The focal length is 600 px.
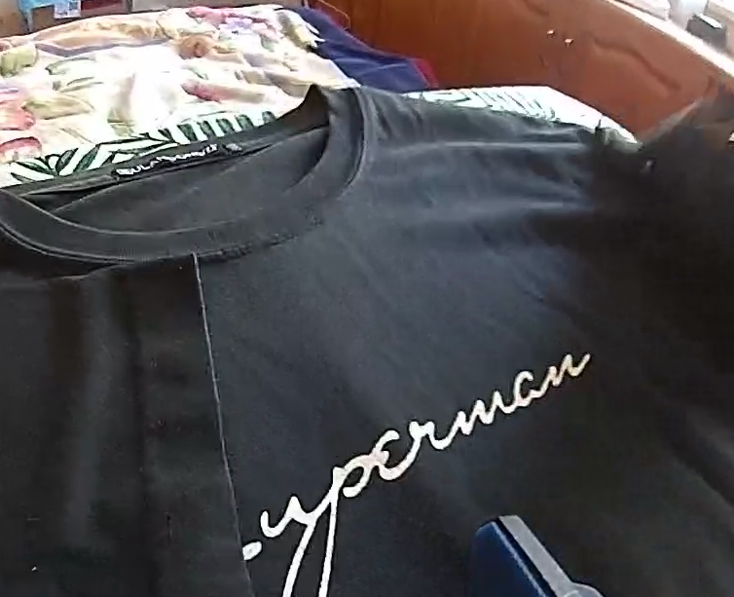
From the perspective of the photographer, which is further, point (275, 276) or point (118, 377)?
point (275, 276)

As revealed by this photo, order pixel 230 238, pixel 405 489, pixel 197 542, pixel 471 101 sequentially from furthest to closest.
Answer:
pixel 471 101
pixel 230 238
pixel 405 489
pixel 197 542

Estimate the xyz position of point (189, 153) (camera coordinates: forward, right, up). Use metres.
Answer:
(0.270, -0.081, 0.070)

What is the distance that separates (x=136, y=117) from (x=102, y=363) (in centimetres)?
75.7

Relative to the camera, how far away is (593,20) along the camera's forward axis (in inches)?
49.36

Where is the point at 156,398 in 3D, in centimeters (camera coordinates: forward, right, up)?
(17.0, -6.3, -3.0)

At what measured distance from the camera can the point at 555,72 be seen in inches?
54.69

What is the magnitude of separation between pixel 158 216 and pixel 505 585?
19.2 centimetres

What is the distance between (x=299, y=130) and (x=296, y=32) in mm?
1017

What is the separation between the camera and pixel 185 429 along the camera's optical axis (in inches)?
6.50

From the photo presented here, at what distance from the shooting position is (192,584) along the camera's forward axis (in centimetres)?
13.0

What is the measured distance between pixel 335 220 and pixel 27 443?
0.155 metres

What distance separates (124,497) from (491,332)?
5.69 inches

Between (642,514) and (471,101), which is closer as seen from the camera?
(642,514)

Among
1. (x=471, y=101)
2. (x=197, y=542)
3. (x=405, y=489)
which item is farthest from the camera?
(x=471, y=101)

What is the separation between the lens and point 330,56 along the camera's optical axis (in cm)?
113.2

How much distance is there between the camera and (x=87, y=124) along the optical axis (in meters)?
0.792

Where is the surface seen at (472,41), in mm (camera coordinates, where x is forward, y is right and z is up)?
(1562, 323, 709)

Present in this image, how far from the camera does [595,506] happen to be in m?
0.179

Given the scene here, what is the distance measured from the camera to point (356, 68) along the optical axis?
43.47 inches

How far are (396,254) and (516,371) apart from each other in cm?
6.9

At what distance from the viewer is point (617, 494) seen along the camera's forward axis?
0.185 m
